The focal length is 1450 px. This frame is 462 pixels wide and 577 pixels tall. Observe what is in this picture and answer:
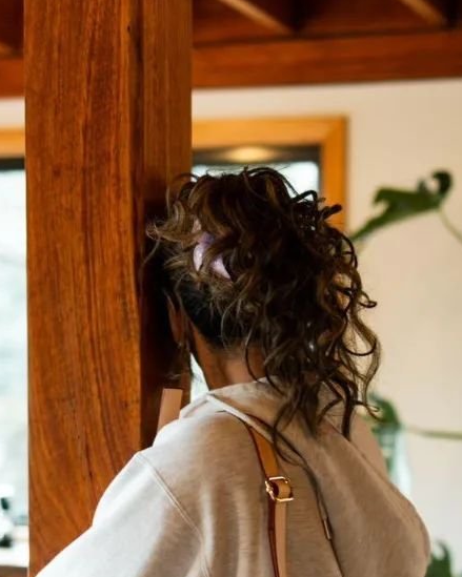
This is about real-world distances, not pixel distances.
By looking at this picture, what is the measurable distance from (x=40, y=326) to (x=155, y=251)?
15cm

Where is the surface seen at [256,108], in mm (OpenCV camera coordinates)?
(72, -516, 4167)

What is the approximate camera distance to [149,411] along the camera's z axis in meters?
1.51

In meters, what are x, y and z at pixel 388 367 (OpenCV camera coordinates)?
(0.44, 0.22, 4.04)

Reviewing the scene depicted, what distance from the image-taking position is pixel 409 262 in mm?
4003

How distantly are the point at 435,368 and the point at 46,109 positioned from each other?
103 inches

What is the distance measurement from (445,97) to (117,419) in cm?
267

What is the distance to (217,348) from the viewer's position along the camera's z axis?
1.45m

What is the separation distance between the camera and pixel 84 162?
150 centimetres

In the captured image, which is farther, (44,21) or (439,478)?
(439,478)

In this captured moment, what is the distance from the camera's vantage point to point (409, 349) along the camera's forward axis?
13.2 feet

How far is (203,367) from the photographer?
4.83 ft

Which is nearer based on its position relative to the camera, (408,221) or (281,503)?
(281,503)

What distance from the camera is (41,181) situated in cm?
152

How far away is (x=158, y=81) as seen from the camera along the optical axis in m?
1.54

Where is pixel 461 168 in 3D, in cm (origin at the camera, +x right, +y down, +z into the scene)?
(63, -33, 396)

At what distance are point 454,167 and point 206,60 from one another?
0.79 meters

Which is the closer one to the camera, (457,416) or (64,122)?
(64,122)

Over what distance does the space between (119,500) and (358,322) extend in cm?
30

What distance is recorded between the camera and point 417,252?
400cm

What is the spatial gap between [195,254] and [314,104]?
9.07 ft
